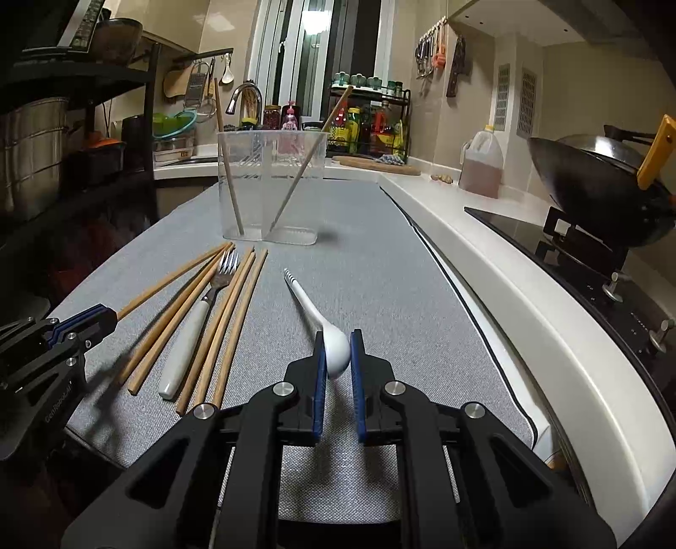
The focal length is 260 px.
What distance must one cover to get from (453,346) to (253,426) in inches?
7.49

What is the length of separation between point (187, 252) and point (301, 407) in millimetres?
307

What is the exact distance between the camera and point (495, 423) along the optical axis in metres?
0.057

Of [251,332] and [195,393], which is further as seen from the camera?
[251,332]

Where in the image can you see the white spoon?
(311, 308)

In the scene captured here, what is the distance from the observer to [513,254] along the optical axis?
268 millimetres

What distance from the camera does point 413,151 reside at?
1.060 metres

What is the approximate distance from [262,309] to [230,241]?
0.156 metres

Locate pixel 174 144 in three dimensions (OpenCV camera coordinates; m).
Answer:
(-0.831, -0.674, 1.006)

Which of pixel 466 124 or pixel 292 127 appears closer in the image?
pixel 466 124

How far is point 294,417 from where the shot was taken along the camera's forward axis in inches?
2.73

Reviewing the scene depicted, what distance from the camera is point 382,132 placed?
1.074m

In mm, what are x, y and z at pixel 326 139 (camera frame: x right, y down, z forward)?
(-13, -171, 292)

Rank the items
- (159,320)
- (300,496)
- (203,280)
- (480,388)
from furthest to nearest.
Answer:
(203,280)
(159,320)
(480,388)
(300,496)

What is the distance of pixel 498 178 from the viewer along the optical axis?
719 millimetres

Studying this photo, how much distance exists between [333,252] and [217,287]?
0.519 feet

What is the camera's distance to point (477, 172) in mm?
714

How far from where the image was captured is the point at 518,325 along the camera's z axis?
177mm
